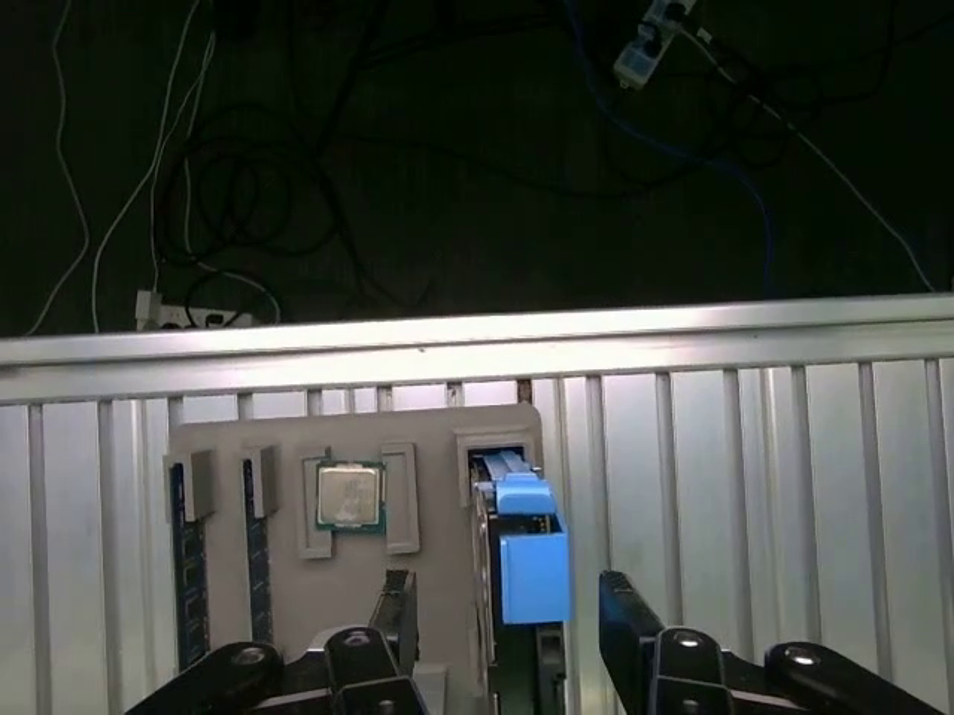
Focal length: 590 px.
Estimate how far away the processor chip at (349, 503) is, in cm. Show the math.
Real size ≈ 3.6 cm
Endpoints: (349, 462), (349, 529)
Size in pixels = 529 − 462 = 67 px
Distance = focal length × real size / size in pixels = 590 × 3.6 / 67 = 31.7 cm
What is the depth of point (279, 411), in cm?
33.3
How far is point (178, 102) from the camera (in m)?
1.186
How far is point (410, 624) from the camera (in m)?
0.129
